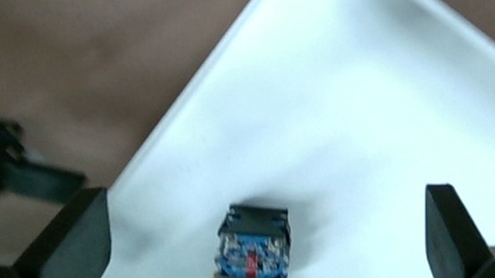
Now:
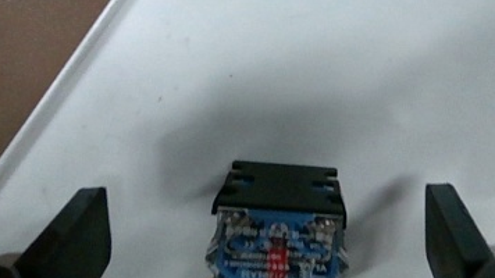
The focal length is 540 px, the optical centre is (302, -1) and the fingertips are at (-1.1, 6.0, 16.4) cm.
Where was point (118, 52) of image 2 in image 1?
[166, 144]
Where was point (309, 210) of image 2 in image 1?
[269, 235]
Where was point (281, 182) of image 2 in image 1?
[254, 218]
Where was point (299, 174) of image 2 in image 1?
[265, 214]
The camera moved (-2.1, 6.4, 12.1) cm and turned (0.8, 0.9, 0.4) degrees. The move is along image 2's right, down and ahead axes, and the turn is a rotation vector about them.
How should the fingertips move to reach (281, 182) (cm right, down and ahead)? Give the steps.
Same point in image 1: (254, 218)
Lens distortion: too large to triangulate
Depth by eye ≈ 17.3 cm
Right of the camera = (x - centre x) * depth / focal length = (281 - 302) * 17.3 / 540 = -0.7 cm
Down from the camera = (y - centre y) * depth / focal length = (182 - (-1)) * 17.3 / 540 = 5.9 cm
Offset = (right, down, depth) - fingertips = (-0.7, 5.9, 17.3) - (-1.1, 6.0, 16.4) = (0.4, -0.1, 0.9) cm
If I closed now, would that point be between the fingertips? maybe
